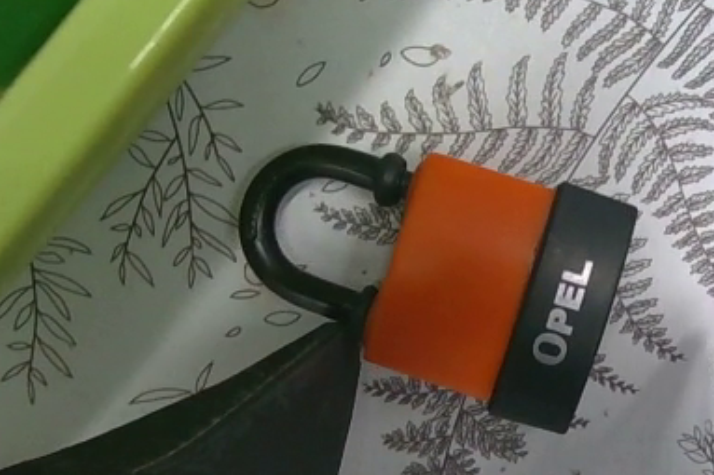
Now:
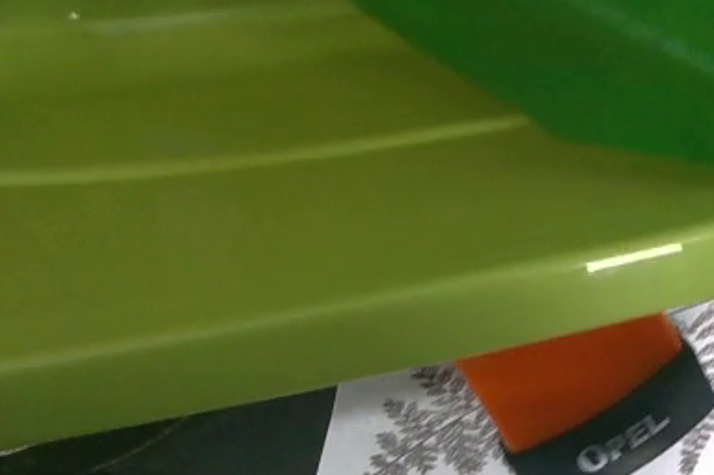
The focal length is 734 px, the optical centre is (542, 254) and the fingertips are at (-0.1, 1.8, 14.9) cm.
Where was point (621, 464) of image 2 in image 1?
[579, 340]
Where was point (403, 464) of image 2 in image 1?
out of view
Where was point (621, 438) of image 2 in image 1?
[558, 310]
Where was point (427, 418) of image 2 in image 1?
[432, 428]
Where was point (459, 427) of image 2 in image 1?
[468, 417]
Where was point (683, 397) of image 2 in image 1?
[587, 229]
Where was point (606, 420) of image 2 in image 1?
[533, 299]
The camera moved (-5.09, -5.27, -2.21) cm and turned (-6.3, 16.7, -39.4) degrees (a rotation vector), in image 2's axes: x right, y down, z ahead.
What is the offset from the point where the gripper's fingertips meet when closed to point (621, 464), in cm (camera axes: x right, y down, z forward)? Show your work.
In image 1: (579, 340)
Lens distortion: small
With the camera's turn undone = (579, 340) rotated by (6.3, -16.7, 39.4) degrees = (340, 198)
Shift in x = 340 − 621 = -281 px
Pixels from centre = 340 − 542 = -202 px
Depth = (focal length × move right − pixels from centre × move ahead) / shift = (734 × (-5.09) − (-202) × (-2.21)) / (-281) = (-3736.06 − 446.42) / (-281) = -4182.48 / (-281) = 14.9 cm
Right of the camera = (x − centre x) × depth / focal length = (621 − 542) × 14.9 / 734 = 1.6 cm
Down from the camera = (y − centre y) × depth / focal length = (464 − 254) × 14.9 / 734 = 4.3 cm
Offset = (right, down, depth) − fingertips = (1.6, 4.3, 14.9) − (-0.1, 1.8, 14.9) = (1.7, 2.5, 0.0) cm
Between the fingers? maybe
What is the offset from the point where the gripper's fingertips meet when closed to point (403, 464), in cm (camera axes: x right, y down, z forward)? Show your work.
In image 1: out of view, so can't triangulate
Estimated depth ≈ 16.6 cm
Right of the camera = (x − centre x) × depth / focal length = (403 − 542) × 16.6 / 734 = -3.1 cm
Down from the camera = (y − centre y) × depth / focal length = (464 − 254) × 16.6 / 734 = 4.7 cm
Offset = (right, down, depth) − fingertips = (-3.1, 4.7, 16.6) − (-0.1, 1.8, 14.9) = (-3.0, 2.9, 1.7) cm
Between the fingers? no
